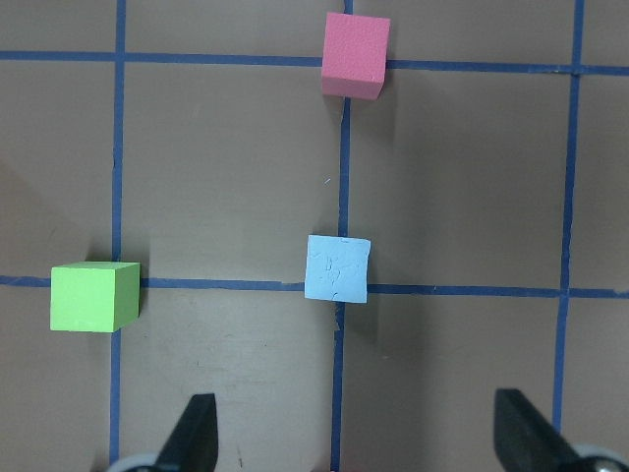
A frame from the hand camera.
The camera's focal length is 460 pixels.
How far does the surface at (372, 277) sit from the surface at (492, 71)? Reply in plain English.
It comes to 251 millimeters.
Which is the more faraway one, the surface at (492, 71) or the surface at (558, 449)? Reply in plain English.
The surface at (492, 71) is farther.
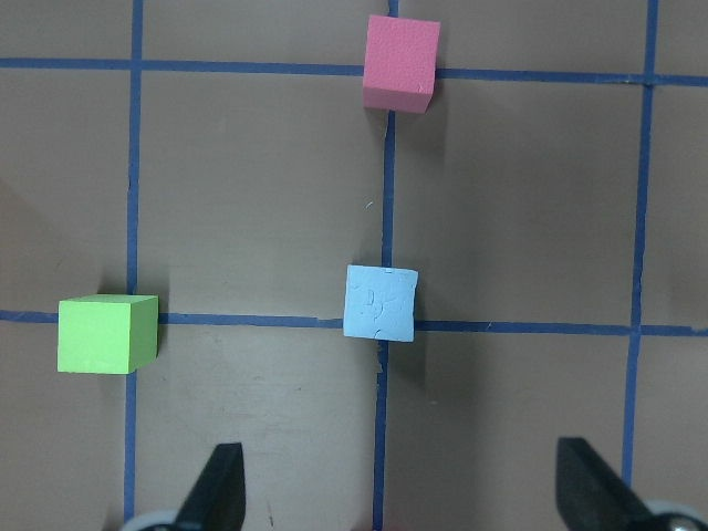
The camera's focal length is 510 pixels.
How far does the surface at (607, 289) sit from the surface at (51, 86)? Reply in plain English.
It comes to 557 millimeters.
